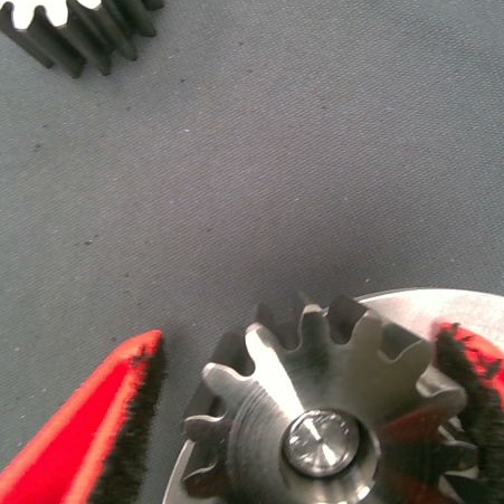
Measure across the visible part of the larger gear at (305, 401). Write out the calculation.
Physical size ≈ 4.4 cm
Edges: (205, 401), (465, 401)
Size in the image = 465 - 205 = 260 px
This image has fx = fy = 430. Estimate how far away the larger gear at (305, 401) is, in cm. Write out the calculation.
Distance from the camera = focal length · physical size / size in the image = 430 · 4.4 / 260 = 7.3 cm
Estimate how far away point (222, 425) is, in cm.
7.2
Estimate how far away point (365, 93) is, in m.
0.112
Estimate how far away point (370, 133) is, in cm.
11.1
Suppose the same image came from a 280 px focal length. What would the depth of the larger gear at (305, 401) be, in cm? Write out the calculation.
Distance from the camera = focal length · physical size / size in the image = 280 · 4.4 / 260 = 4.7 cm
